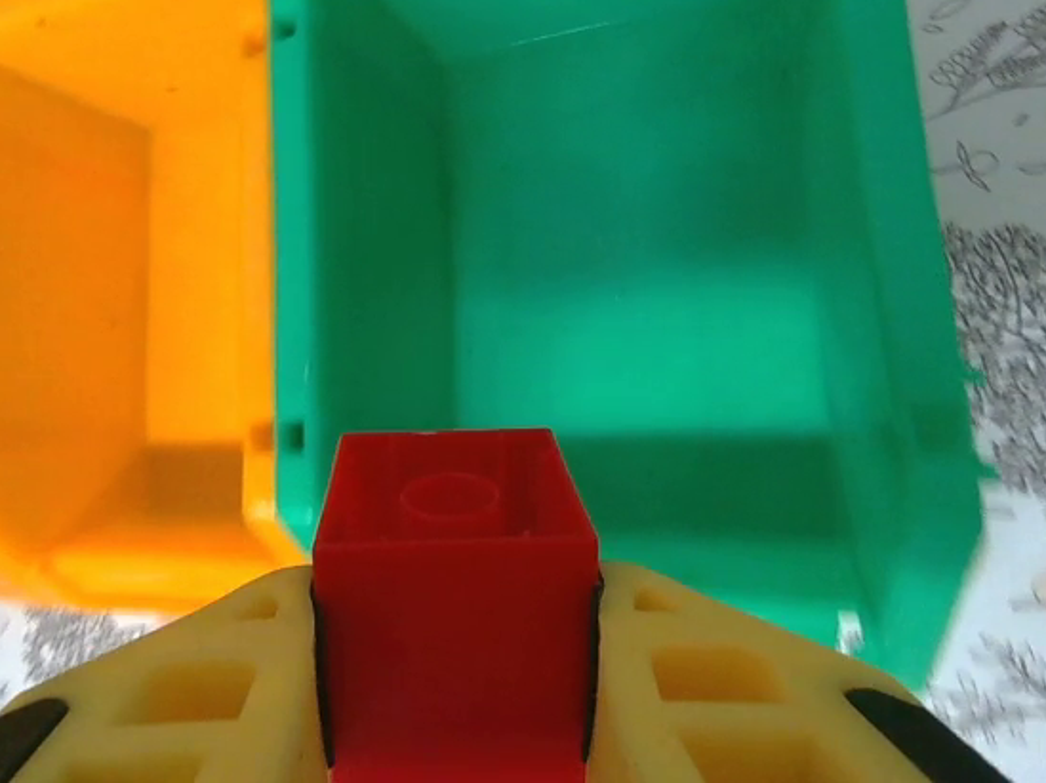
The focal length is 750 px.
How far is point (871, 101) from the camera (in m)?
0.123
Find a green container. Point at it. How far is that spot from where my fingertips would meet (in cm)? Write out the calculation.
Where the fingertips would meet: at (453, 608), depth ≈ 9.3 cm
Green container: at (604, 200), depth ≈ 20.8 cm
Forward = object depth - fingertip depth = 20.8 - 9.3 = 11.5 cm
Right of the fingertips ≈ 4.4 cm
Down from the fingertips ≈ -7.0 cm
Distance = √(forward² + right² + down²) = √(11.5² + 4.4² + (-7.0)²) = 14.2 cm
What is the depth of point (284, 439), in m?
0.155
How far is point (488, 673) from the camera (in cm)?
8.2
